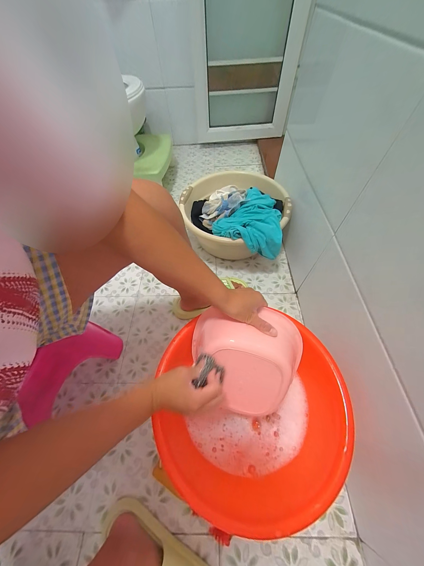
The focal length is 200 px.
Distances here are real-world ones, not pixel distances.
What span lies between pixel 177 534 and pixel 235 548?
127 millimetres

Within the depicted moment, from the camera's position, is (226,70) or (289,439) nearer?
(289,439)

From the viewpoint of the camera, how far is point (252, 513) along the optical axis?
12.50 inches

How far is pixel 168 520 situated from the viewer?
0.46 m

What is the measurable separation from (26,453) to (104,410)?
0.08 metres

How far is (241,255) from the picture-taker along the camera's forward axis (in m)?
0.82

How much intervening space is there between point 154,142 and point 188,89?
0.37 meters

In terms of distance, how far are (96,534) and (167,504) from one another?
0.16 metres

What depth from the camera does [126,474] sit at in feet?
1.67

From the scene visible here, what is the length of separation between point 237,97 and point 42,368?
4.828 feet

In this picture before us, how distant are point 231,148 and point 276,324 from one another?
137.2cm

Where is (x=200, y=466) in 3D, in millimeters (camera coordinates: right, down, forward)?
(-21, 341, 379)

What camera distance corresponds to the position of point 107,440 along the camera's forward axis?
253mm

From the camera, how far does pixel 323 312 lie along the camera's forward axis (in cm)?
73.9

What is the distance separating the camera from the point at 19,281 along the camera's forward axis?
183mm

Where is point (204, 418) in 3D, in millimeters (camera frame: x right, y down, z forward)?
(-17, 302, 457)

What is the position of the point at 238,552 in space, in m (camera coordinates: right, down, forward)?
(0.057, 0.575, 0.436)

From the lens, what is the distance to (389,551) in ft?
1.36

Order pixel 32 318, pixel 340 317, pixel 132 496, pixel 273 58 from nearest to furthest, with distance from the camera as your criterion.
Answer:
pixel 32 318, pixel 132 496, pixel 340 317, pixel 273 58

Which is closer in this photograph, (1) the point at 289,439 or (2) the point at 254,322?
(2) the point at 254,322

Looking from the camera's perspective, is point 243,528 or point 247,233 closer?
point 243,528

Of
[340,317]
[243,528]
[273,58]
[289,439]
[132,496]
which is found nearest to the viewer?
[243,528]

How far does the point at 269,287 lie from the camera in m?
0.77
